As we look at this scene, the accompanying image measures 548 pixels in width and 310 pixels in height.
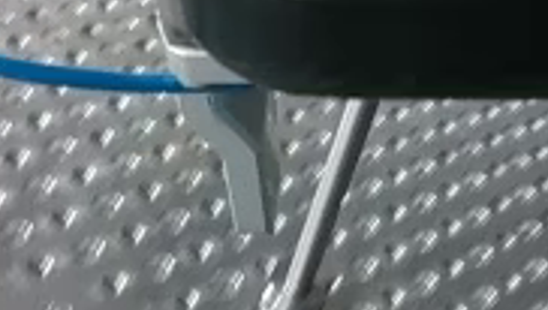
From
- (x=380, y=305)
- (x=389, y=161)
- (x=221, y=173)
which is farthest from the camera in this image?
(x=389, y=161)

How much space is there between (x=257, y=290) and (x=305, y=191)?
4.9 cm

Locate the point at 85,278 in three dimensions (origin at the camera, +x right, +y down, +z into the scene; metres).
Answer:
(-0.051, 0.034, 0.259)

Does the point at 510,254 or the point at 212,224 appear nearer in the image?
the point at 212,224

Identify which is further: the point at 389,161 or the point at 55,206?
the point at 389,161

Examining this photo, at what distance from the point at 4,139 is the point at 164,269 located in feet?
0.226

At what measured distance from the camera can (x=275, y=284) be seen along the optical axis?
272mm

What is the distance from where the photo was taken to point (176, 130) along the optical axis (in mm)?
316

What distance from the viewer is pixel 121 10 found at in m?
0.369

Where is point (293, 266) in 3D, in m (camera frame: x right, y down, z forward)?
(0.006, 0.031, 0.257)

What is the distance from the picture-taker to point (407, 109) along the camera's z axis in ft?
1.184

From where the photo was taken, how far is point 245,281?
0.270m

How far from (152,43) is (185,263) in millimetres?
116

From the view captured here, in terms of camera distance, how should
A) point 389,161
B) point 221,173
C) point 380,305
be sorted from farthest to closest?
point 389,161 → point 221,173 → point 380,305

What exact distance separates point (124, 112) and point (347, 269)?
0.094 metres

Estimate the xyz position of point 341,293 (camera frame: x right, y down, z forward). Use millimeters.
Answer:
(21, 42, 277)

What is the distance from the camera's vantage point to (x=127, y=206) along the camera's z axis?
284mm

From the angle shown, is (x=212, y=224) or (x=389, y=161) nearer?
(x=212, y=224)

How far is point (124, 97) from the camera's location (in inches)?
12.74

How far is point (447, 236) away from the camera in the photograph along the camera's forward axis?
307 mm

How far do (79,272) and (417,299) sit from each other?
10.1cm

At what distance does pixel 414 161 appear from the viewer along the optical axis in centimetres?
33.6

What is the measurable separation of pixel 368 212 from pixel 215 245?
0.190 ft
